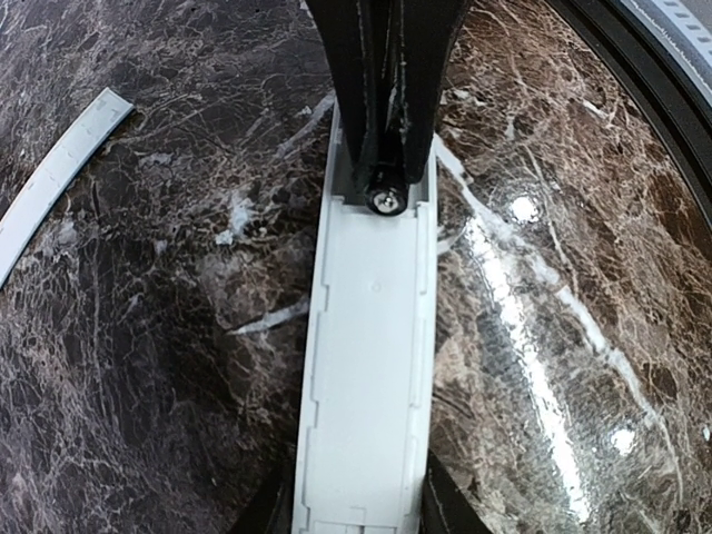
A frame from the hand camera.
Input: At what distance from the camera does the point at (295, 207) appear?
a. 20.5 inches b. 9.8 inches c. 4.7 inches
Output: c
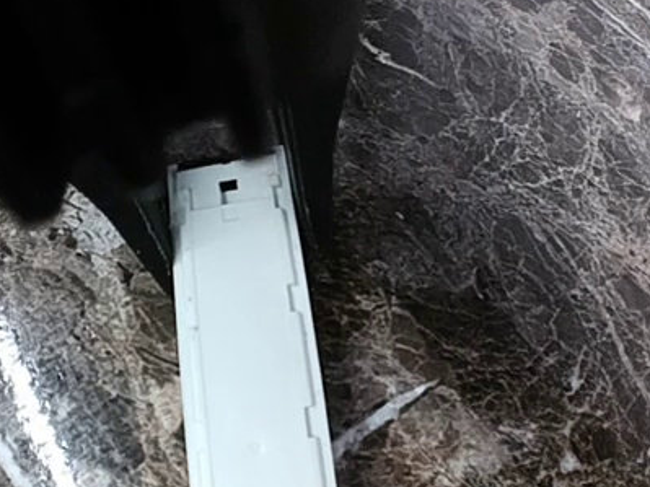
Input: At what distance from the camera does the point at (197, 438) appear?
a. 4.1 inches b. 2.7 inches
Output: a
